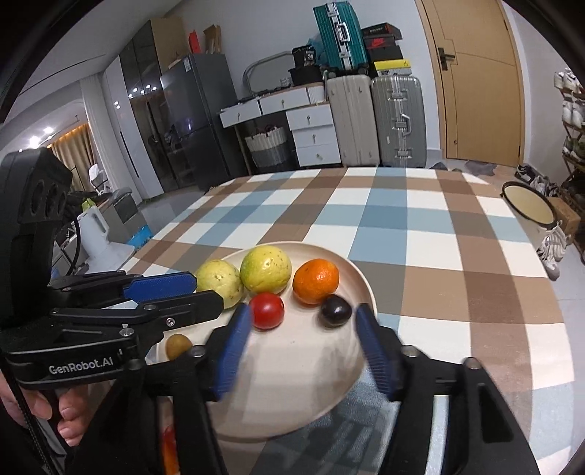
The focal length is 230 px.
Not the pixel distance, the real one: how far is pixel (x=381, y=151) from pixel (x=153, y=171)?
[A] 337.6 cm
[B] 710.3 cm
A
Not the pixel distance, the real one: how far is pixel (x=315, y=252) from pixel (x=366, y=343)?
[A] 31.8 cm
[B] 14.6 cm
B
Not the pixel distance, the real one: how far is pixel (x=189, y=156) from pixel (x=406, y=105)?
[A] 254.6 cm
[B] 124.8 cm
A
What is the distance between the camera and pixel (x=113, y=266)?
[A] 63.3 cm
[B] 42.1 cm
A
